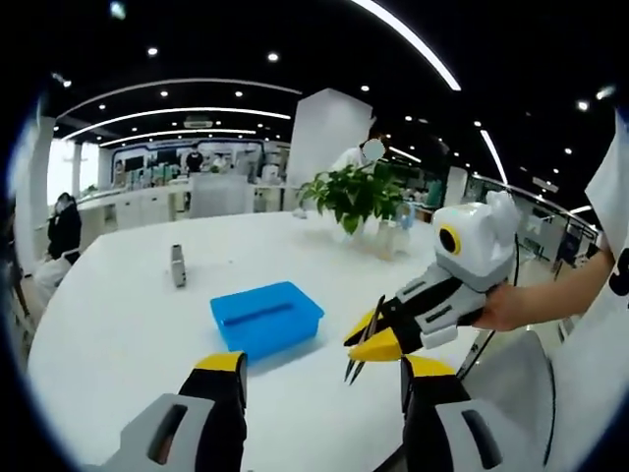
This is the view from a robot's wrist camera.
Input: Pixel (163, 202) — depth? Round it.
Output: Depth: 1.82 metres.
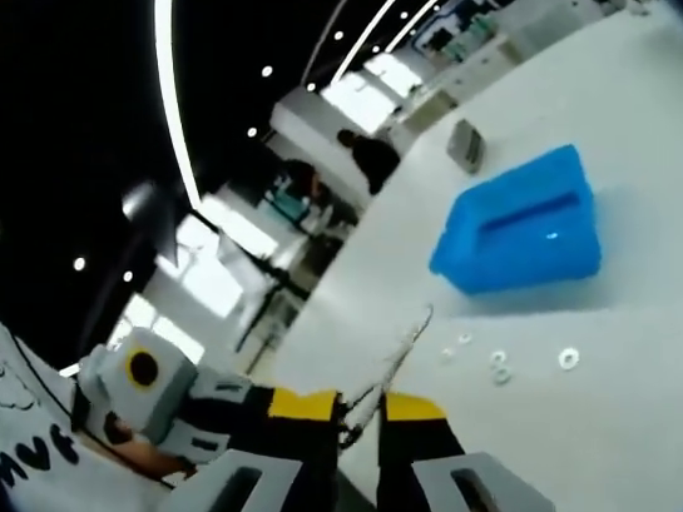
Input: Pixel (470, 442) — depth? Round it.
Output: Depth: 0.15 metres.
